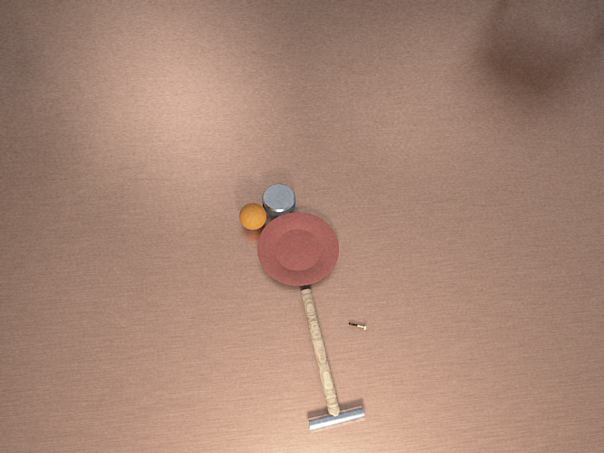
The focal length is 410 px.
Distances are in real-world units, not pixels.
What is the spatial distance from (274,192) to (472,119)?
654 mm

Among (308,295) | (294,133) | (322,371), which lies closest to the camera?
(322,371)

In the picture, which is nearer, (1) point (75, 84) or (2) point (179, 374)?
(2) point (179, 374)

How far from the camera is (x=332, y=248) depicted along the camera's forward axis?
3.280 ft

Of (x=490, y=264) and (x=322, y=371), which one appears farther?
(x=490, y=264)

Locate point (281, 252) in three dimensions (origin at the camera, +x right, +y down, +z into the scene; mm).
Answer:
(-49, 63, 1001)

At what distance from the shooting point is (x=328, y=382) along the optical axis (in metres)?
0.837

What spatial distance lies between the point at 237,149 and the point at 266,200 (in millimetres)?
216

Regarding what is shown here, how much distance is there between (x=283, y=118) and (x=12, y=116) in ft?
2.587

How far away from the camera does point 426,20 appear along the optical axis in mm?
1467

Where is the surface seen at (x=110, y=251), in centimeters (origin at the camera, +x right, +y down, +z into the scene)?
(-46.3, 6.1, 99.6)

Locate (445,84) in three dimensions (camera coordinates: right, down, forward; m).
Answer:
(0.454, -0.452, 1.308)

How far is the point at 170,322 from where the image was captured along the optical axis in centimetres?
91.6

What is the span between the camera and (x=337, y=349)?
35.22 inches

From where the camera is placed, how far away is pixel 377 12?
1481mm

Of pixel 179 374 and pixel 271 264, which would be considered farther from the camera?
pixel 271 264

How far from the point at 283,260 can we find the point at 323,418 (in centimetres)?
35.7

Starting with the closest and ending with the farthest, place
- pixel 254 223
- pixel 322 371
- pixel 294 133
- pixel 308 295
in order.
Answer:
pixel 322 371, pixel 308 295, pixel 254 223, pixel 294 133

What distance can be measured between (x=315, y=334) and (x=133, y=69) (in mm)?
1018

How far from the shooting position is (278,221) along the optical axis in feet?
3.386

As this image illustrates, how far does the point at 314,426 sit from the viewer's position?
2.614 ft

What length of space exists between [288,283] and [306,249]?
103 millimetres

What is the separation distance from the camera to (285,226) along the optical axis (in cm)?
103.1
